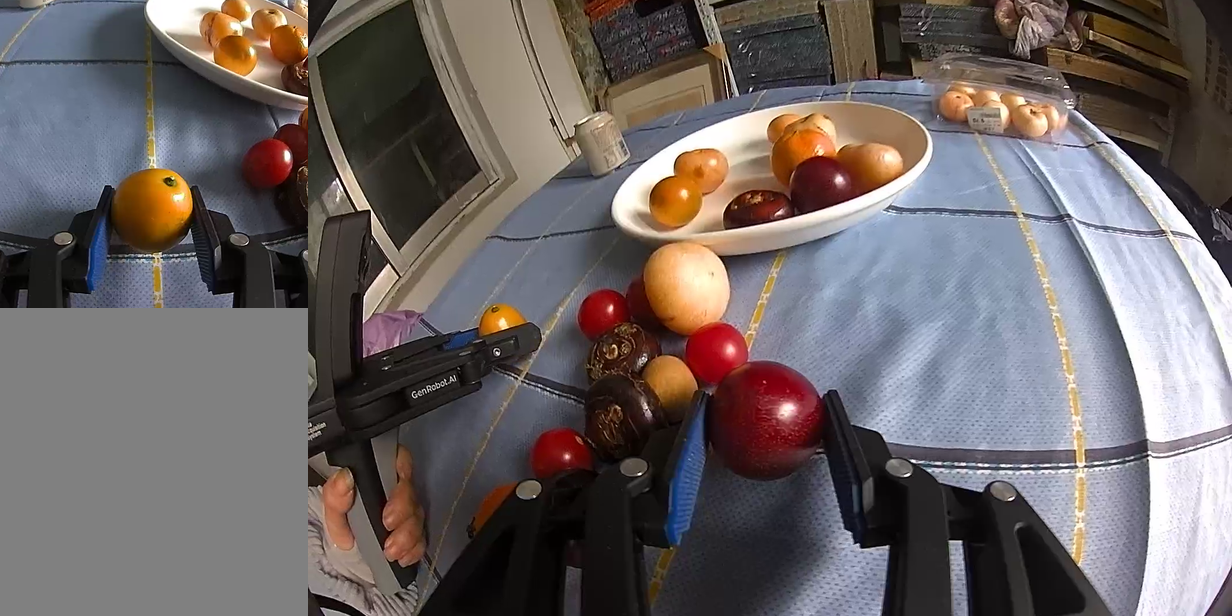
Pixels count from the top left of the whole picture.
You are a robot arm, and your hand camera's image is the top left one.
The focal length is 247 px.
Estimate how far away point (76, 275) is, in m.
0.063
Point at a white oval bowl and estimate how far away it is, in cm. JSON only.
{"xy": [179, 33], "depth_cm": 25.7}
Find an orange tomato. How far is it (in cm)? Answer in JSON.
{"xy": [151, 210], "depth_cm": 9.3}
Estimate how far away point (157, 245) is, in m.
0.094
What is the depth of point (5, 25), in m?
0.266
